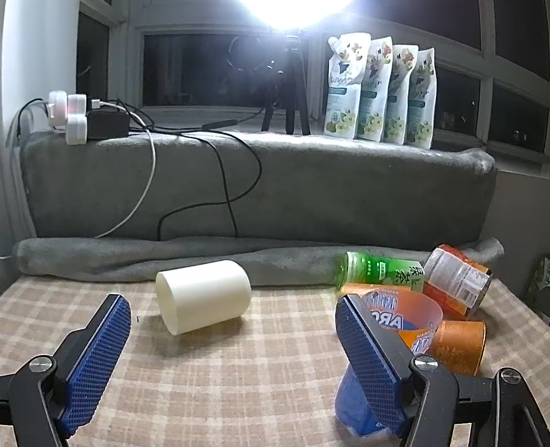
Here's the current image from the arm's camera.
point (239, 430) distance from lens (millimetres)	243
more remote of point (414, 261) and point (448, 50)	point (448, 50)
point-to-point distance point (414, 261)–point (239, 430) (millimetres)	332
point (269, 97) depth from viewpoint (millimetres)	520
